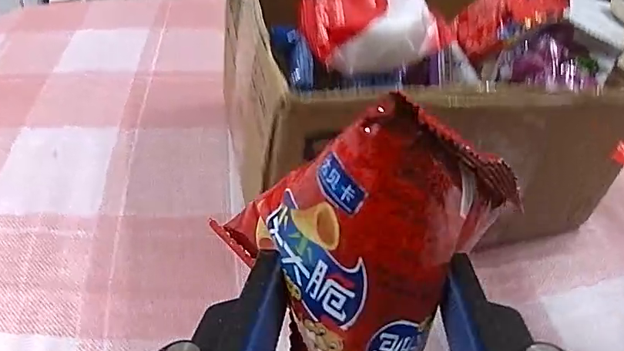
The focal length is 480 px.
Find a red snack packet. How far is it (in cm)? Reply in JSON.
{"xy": [366, 227], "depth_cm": 10.4}
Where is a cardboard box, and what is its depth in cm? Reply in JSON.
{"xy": [558, 140], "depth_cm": 25.4}
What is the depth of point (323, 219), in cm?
10.7
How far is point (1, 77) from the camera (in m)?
0.354
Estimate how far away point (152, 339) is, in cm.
21.2
